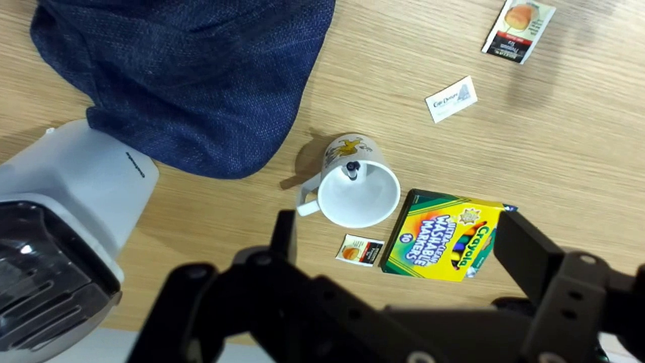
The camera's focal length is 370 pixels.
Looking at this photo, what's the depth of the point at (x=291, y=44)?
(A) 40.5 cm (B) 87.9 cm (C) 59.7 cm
A
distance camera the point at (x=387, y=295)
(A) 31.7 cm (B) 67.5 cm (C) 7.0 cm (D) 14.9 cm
B
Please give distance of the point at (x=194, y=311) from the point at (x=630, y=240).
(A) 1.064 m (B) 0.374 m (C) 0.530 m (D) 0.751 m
D
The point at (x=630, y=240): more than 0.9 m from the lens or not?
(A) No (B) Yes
A
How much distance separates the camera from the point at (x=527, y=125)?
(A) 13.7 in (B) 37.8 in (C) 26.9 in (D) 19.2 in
D
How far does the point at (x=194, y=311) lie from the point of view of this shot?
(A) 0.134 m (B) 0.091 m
B
